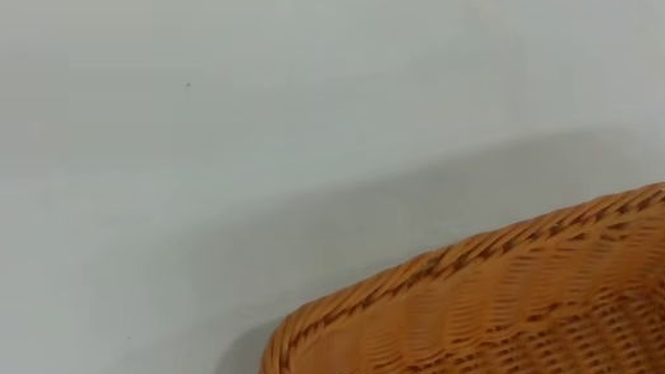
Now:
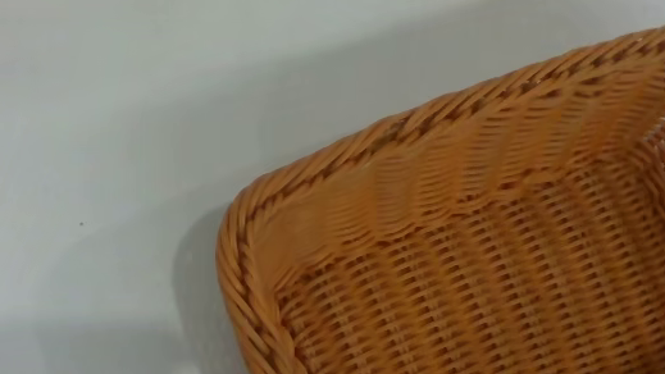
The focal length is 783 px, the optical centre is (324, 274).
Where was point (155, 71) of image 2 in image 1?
[207, 197]
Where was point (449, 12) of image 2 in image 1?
[481, 152]
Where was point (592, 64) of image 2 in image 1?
[618, 211]
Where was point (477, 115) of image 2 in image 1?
[508, 254]
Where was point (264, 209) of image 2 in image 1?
[306, 335]
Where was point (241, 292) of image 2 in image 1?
out of view
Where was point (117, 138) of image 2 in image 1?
[168, 258]
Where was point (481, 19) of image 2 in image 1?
[511, 160]
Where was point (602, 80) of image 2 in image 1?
[628, 225]
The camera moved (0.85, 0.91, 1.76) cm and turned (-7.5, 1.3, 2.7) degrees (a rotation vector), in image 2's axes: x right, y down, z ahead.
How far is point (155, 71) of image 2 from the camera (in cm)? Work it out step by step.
Match in image 1: (207, 197)
Lens distortion: small
Corrected for the turn = (207, 197) rotated by (7.5, -1.3, -2.7) degrees = (180, 97)
Disparity in y = 97 − 71 = 26 px
Pixels from centre = 97 − 274 = -177 px
Depth = (focal length × move down − pixels from centre × move ahead) / disparity = (783 × 0.91 − (-177) × 1.76) / 26 = (712.53 − (-311.52)) / 26 = 1024.05 / 26 = 39.4 cm
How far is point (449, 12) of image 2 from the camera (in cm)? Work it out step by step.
Match in image 1: (481, 152)
Lens distortion: small
Corrected for the turn = (481, 152) rotated by (7.5, -1.3, -2.7) degrees = (459, 38)
Disparity in y = 38 − 12 = 26 px
Pixels from centre = 38 − 274 = -236 px
Depth = (focal length × move down − pixels from centre × move ahead) / disparity = (783 × 0.91 − (-236) × 1.76) / 26 = (712.53 − (-415.36)) / 26 = 1127.89 / 26 = 43.4 cm
